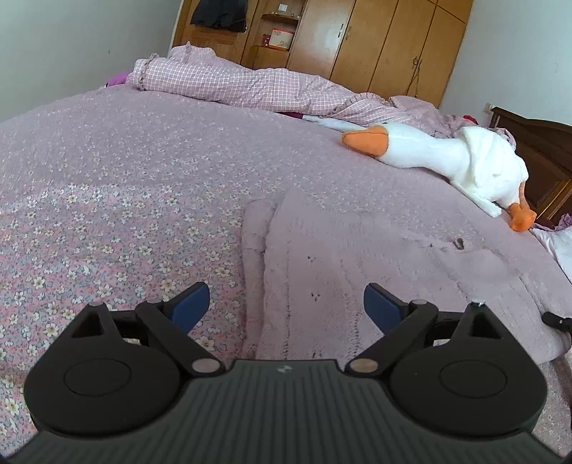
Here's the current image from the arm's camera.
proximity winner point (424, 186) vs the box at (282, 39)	Point (424, 186)
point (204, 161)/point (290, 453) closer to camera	Point (290, 453)
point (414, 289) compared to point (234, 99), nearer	Point (414, 289)
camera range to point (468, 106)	187 centimeters
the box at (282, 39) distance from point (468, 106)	190 centimeters
